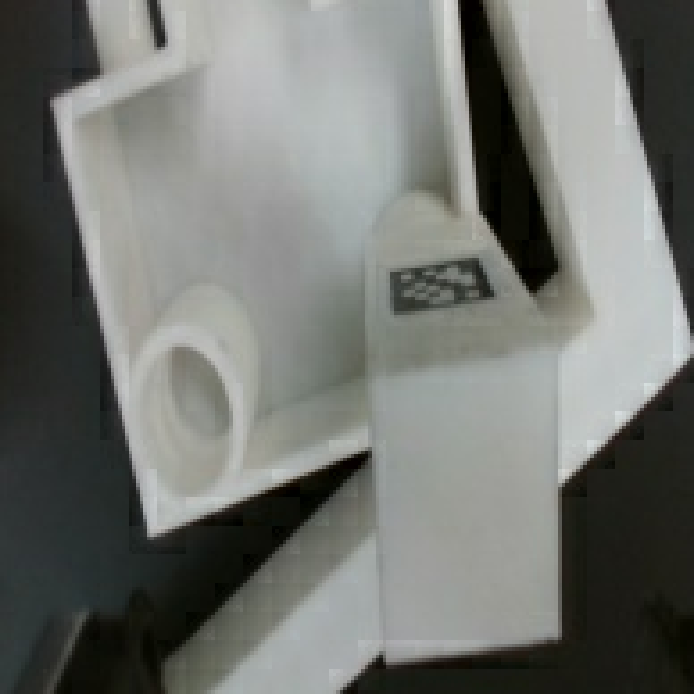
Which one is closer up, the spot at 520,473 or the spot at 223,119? The spot at 520,473.
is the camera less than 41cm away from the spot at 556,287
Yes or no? Yes.
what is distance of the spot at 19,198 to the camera ~17.8cm.
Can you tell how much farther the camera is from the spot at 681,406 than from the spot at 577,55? ~4.3cm.
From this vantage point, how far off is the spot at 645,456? ~18.6cm.
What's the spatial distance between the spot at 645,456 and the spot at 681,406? ~1.4cm.
